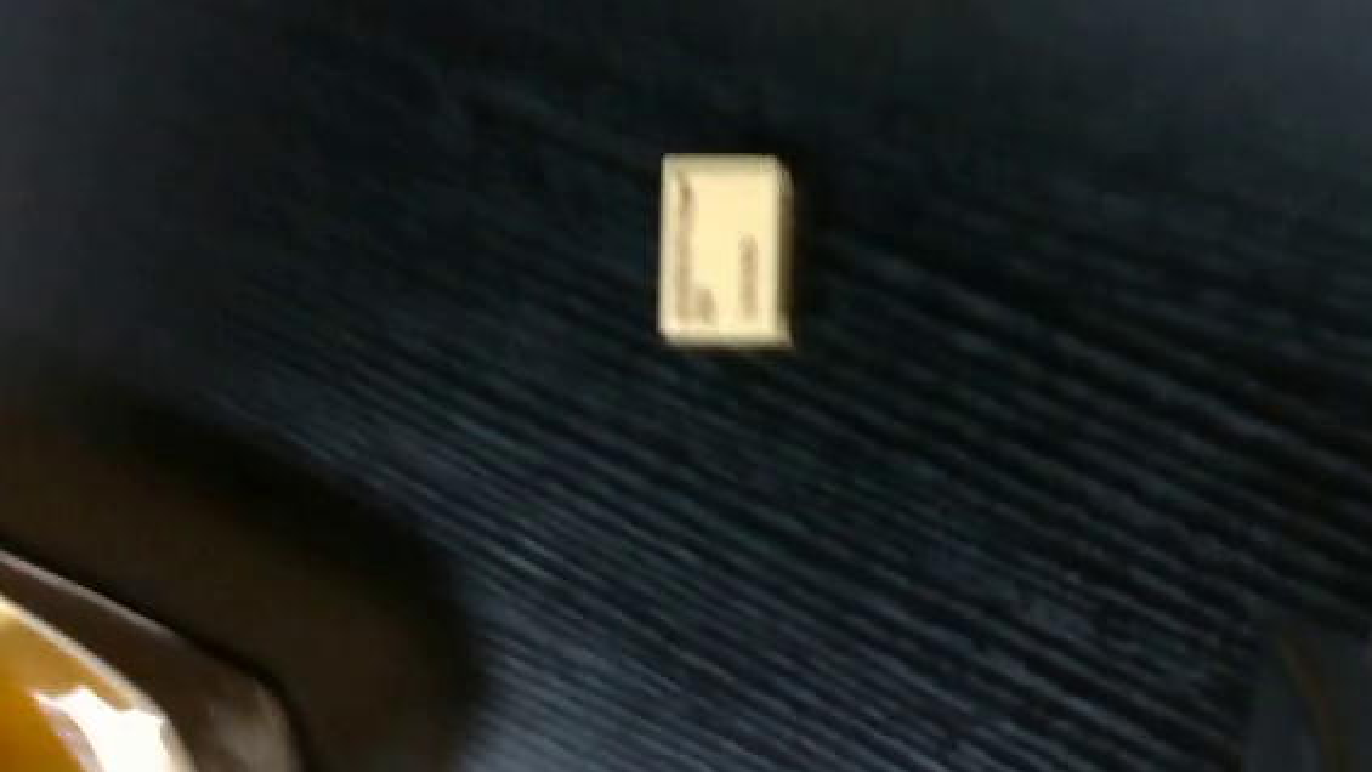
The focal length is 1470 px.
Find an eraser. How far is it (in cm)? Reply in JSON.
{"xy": [724, 251], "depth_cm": 28.0}
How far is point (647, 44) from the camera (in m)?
0.296
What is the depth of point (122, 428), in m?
0.320
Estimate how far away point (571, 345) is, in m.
0.295
